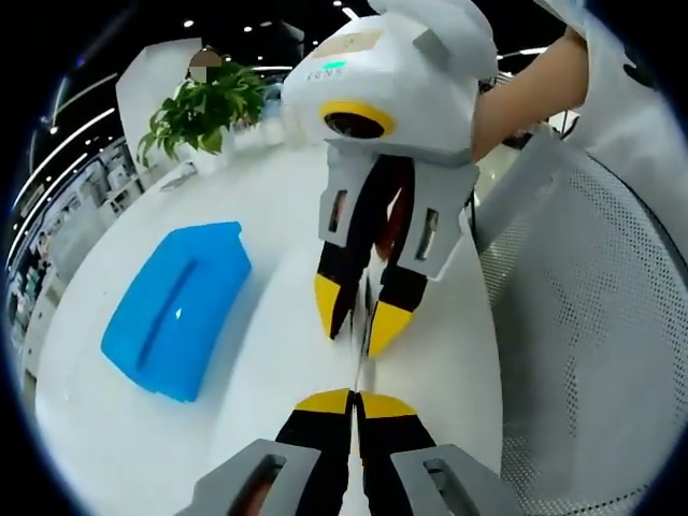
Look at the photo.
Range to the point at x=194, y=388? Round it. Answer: 13 cm
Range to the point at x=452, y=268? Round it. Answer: 21 cm
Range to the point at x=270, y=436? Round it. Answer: 12 cm
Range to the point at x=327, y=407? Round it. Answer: 8 cm
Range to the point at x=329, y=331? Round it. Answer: 16 cm
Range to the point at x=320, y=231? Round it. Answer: 14 cm
